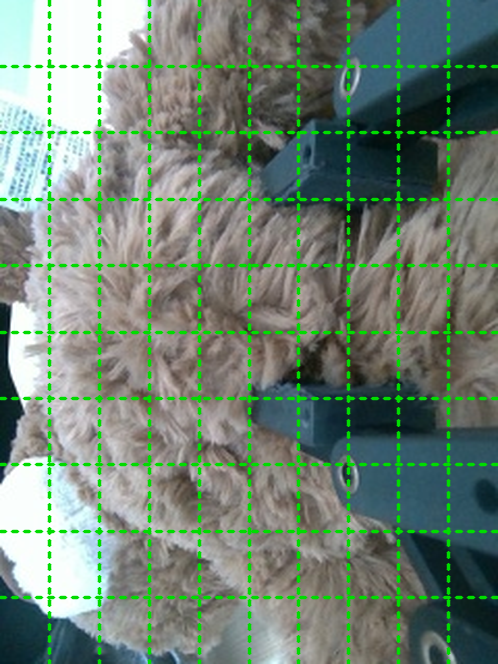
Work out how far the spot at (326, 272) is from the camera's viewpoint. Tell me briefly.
The spot at (326, 272) sits about 9.1 centimetres away.
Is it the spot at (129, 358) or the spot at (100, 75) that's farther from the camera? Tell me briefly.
Probably the spot at (100, 75).
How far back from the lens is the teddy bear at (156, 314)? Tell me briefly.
Its depth is about 9.4 centimetres.
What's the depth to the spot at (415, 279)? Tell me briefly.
Close to 8.3 centimetres.
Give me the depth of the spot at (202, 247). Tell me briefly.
About 9.2 centimetres from the camera.
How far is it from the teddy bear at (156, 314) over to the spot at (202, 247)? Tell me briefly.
1.7 centimetres
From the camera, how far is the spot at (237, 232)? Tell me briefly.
Somewhere near 9.2 centimetres.
